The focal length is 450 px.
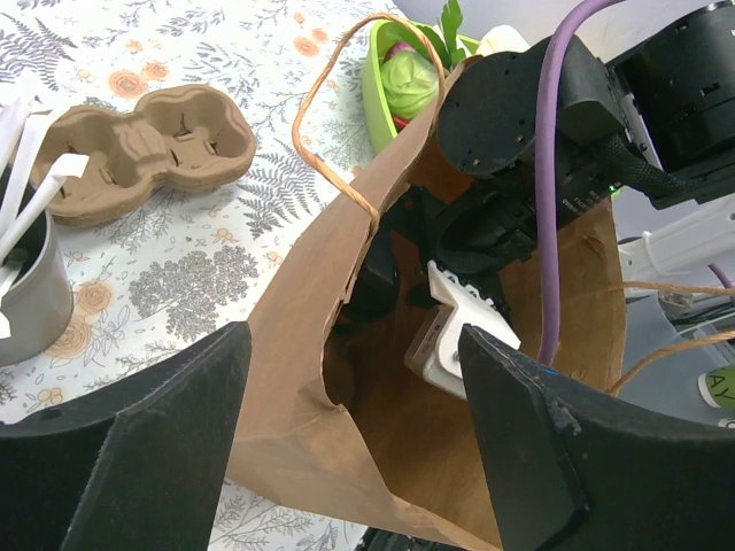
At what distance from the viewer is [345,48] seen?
0.685 m

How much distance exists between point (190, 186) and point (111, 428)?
40.9 cm

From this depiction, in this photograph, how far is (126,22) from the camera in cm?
52.7

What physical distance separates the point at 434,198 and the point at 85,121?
1.075 feet

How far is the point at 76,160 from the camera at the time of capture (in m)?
0.245

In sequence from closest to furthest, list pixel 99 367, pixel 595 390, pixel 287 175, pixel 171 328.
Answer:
1. pixel 595 390
2. pixel 99 367
3. pixel 171 328
4. pixel 287 175

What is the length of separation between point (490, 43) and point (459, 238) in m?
0.478

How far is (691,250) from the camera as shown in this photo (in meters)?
0.457

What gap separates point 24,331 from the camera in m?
0.319

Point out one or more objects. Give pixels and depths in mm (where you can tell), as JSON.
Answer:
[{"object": "bag wall", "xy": [299, 344]}, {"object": "brown two-well carrier", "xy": [149, 144], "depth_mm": 418}]

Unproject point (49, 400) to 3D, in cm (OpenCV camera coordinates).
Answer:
(-25.7, 10.0, 37.1)

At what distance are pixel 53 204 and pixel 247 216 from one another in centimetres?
19.2

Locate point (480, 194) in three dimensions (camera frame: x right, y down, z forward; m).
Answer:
(0.075, -0.053, 0.278)

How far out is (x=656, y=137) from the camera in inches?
8.76

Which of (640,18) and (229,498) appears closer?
(229,498)

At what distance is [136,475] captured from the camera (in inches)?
2.97

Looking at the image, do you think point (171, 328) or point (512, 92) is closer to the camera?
point (512, 92)

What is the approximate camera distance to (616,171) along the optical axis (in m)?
0.223
